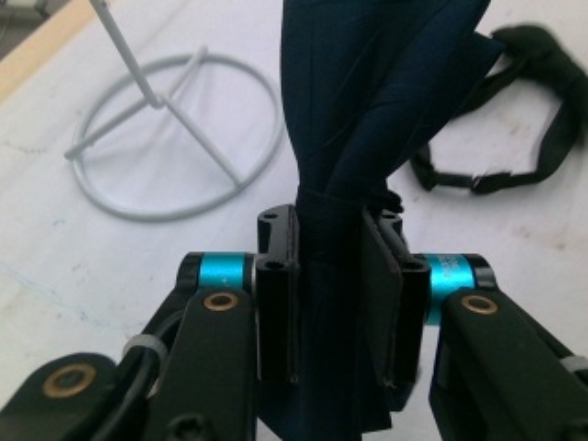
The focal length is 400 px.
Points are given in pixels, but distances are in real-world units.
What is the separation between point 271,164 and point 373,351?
0.162m

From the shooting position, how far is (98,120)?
263mm

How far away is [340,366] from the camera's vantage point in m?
0.095

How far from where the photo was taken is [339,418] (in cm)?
9.5

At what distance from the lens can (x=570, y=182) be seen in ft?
0.685

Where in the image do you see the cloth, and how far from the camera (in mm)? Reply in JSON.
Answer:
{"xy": [366, 101], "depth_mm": 83}

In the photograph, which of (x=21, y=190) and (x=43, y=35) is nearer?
(x=21, y=190)

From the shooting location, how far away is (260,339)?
0.078m

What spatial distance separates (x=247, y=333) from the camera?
0.063m

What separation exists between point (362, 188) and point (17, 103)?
0.970 ft

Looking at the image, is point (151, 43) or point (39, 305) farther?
point (151, 43)

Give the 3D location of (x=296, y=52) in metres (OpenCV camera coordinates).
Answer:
(0.001, -0.037, 0.087)

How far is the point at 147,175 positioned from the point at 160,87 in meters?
0.075

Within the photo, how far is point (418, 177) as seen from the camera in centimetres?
21.2

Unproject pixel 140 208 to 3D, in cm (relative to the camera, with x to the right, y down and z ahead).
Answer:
(-8.7, -0.7, 22.5)

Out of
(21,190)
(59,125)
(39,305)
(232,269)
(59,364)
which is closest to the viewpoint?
(59,364)

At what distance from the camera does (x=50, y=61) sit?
0.984 ft
